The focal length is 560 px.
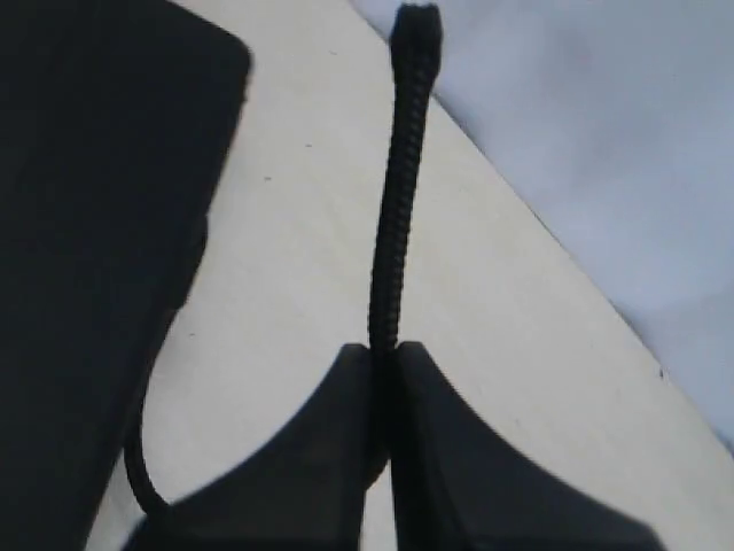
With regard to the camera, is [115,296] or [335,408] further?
[115,296]

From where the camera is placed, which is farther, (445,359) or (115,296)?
(445,359)

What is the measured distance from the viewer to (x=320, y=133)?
0.386 m

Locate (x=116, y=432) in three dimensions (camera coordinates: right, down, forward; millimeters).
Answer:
(-85, 61, 194)

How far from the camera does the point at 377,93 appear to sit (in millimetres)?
438

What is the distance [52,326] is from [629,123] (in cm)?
37.2

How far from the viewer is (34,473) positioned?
17.6 centimetres

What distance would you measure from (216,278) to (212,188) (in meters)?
0.068

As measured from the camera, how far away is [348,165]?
387mm

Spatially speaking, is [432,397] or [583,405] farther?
[583,405]

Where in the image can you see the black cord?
[396, 207]

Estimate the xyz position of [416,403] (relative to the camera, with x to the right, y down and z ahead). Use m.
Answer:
(0.008, 0.024, 0.089)

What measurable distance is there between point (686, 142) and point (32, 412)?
0.399m

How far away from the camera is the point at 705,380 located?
478 millimetres

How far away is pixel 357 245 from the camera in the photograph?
0.361 m

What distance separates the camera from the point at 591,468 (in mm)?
393

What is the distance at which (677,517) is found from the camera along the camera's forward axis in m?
0.423

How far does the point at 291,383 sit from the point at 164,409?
6.5 centimetres
